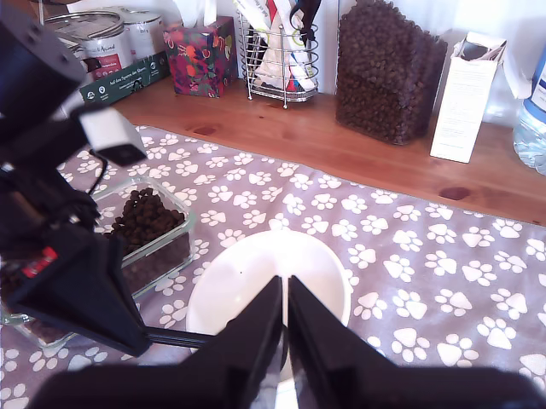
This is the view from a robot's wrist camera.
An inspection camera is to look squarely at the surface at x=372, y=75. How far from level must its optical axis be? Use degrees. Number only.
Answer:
2
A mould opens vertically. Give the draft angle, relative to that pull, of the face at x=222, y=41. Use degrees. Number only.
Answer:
2
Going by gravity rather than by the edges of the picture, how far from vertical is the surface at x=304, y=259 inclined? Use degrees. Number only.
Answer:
31
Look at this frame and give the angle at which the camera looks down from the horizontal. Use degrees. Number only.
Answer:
39
